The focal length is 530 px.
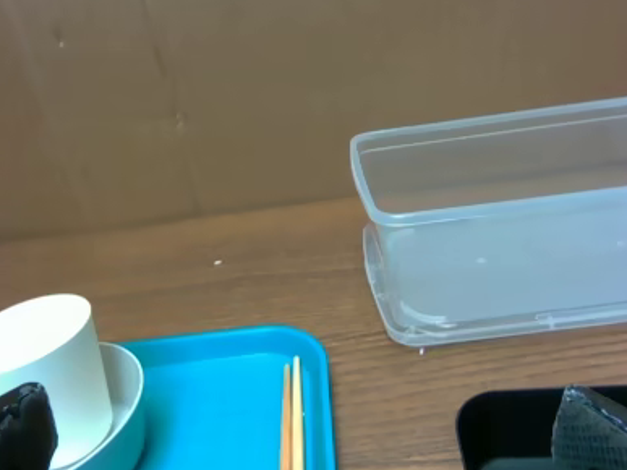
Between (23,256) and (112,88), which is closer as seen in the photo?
(112,88)

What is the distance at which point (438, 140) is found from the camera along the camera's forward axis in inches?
18.77

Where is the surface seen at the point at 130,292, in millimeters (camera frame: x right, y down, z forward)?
(-178, 56, 508)

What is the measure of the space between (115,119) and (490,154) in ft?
1.327

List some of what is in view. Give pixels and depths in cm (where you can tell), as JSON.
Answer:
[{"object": "black tray", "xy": [517, 449], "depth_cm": 28.8}, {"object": "clear plastic tub", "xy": [597, 206]}]

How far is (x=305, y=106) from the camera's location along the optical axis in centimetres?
58.3

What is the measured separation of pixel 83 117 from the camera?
0.586m

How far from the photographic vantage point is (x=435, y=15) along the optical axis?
537mm

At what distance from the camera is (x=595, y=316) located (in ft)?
1.229

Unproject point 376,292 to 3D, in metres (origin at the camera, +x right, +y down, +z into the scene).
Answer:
(0.053, 0.048, 0.448)

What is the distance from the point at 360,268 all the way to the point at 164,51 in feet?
1.019

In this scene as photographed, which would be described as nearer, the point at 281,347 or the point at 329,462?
the point at 329,462

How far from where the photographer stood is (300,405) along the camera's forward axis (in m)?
0.338

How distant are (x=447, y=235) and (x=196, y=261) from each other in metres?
0.291

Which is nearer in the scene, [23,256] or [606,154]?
[606,154]

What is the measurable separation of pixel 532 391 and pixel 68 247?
53.7 cm

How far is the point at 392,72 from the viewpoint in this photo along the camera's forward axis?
1.856ft

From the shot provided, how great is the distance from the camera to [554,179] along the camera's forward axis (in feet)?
1.651
